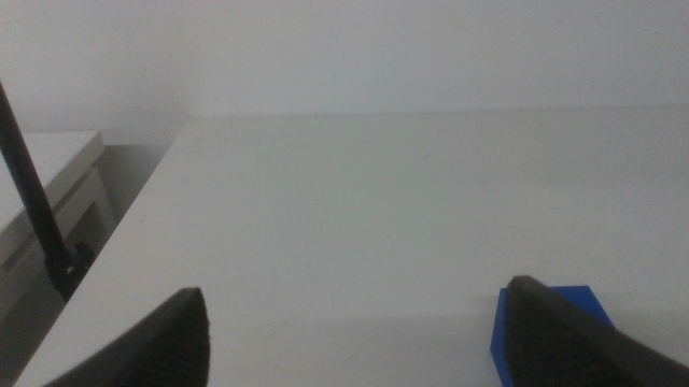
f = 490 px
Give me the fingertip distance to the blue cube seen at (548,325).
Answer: I estimate 4.3 cm.
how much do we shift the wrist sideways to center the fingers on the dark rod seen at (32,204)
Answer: Close to 26.3 cm to the left.
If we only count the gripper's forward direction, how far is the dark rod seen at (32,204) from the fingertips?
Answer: Something like 27.8 cm.
